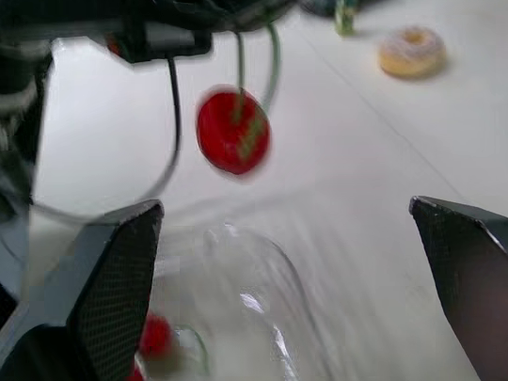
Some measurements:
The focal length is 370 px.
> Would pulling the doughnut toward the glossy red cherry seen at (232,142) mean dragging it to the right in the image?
no
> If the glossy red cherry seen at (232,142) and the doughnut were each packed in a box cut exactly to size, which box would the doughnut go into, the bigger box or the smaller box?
the bigger box
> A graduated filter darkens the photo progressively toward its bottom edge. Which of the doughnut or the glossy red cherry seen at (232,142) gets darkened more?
the glossy red cherry
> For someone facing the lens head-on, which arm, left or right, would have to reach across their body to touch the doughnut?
right
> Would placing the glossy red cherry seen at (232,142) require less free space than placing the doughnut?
yes
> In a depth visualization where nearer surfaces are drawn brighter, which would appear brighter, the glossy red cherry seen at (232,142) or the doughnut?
the glossy red cherry
